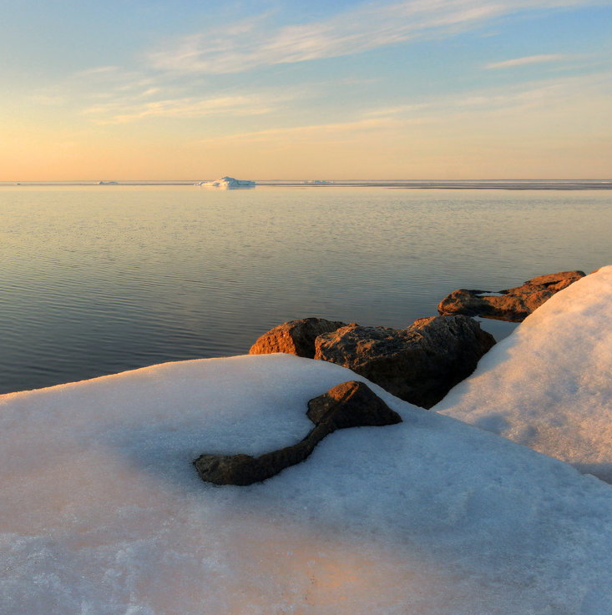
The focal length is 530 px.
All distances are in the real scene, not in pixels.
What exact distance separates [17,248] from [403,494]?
1199 inches

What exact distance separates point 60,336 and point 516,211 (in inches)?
2152

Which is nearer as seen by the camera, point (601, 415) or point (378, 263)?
point (601, 415)

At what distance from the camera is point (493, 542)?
4.63 m

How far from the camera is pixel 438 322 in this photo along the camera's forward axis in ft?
36.6

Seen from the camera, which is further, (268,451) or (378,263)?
(378,263)

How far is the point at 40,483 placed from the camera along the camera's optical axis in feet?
15.9

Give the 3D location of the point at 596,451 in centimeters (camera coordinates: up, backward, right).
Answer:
(-209, -782, 424)

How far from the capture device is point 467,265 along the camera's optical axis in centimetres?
2566

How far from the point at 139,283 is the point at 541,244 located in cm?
2388

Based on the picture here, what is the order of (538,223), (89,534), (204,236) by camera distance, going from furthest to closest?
(538,223)
(204,236)
(89,534)

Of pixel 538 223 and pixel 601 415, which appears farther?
pixel 538 223

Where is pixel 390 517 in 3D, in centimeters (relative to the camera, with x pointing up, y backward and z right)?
(-191, -484, 76)

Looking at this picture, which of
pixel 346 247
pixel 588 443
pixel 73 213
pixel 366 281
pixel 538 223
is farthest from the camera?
pixel 73 213

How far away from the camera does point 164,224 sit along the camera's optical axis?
43427mm

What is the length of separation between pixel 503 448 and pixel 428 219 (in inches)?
1790

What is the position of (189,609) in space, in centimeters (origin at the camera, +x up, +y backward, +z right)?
(-211, -371, -82)

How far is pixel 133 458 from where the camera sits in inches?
211

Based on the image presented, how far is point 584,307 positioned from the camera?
38.7 ft

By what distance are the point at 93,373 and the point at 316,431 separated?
25.1ft

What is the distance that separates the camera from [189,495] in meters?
4.91

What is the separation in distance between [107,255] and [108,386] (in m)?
21.9

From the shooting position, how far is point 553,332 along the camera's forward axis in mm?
11060
